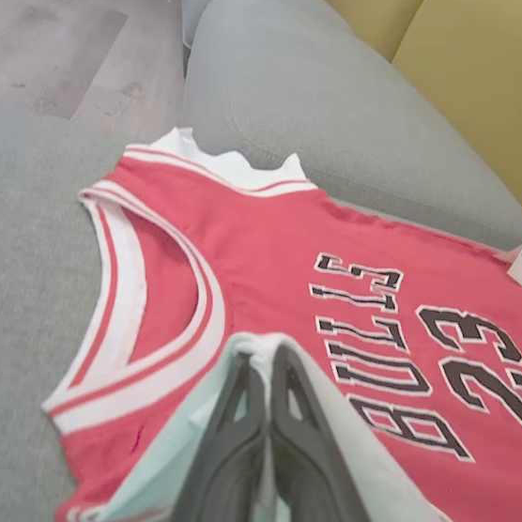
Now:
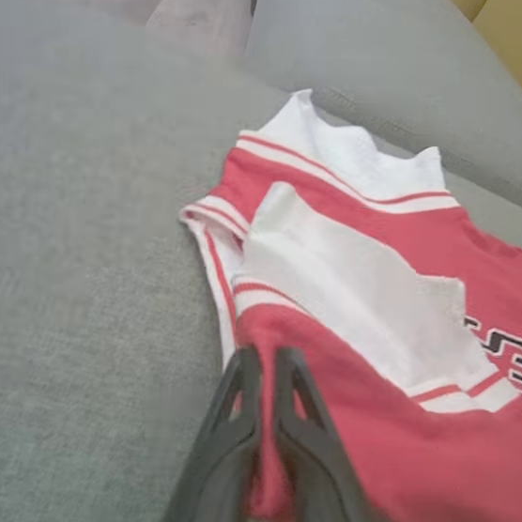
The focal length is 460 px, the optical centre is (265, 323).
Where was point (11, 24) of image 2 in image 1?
out of view
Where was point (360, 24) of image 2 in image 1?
[281, 82]
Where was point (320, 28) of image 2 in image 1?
[243, 90]
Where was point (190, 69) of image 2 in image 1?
[108, 152]
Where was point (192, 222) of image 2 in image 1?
moved
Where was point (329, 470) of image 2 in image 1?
on the gripper
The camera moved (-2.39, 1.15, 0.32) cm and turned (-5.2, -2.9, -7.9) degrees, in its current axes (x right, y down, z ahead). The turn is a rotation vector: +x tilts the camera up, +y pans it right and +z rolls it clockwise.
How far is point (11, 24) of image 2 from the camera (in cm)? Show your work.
Same point in image 1: out of view, so can't triangulate
Depth ≈ 26.1 cm
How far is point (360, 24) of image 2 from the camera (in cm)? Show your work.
Same point in image 1: (281, 82)
Lens distortion: too large to triangulate
Depth ≈ 65.9 cm
